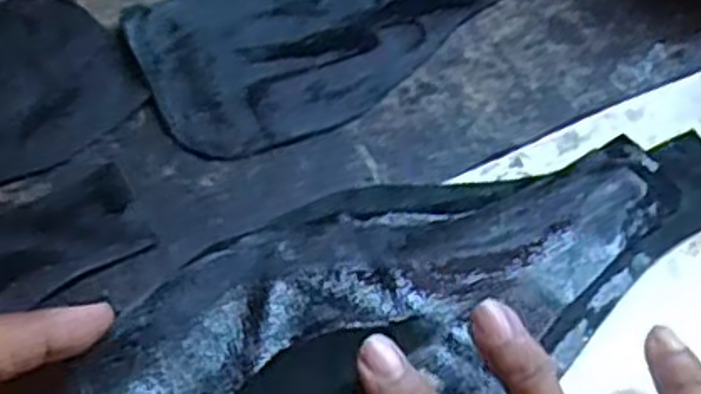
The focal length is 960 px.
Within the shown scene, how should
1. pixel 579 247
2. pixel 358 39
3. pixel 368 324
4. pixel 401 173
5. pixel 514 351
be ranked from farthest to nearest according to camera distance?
pixel 358 39 → pixel 401 173 → pixel 579 247 → pixel 368 324 → pixel 514 351

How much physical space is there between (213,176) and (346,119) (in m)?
0.065

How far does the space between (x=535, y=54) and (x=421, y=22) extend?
5.4cm

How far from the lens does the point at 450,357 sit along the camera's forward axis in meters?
0.299

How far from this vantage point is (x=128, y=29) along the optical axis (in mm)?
429

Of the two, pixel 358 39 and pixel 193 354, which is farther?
pixel 358 39

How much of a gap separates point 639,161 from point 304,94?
14.2 centimetres

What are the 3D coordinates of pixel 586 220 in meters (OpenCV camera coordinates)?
(0.084, 0.009, 0.342)

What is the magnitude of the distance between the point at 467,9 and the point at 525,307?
0.191 meters

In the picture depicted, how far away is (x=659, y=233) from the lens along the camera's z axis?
34.3cm

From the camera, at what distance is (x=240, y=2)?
449 mm

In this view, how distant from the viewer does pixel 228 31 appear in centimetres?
43.5

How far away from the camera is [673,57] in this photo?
0.450m

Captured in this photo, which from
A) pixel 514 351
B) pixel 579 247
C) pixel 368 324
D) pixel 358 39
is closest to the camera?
pixel 514 351

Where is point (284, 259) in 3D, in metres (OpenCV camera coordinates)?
(-0.022, 0.021, 0.315)

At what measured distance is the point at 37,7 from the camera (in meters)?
0.439

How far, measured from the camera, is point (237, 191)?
37.8cm

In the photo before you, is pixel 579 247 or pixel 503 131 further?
pixel 503 131

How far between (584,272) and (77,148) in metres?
0.204

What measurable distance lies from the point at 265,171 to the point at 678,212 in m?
0.158

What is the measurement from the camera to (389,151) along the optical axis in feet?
1.316

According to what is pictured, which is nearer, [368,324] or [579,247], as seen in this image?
[368,324]

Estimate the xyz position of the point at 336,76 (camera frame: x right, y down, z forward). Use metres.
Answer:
(-0.006, -0.052, 0.424)
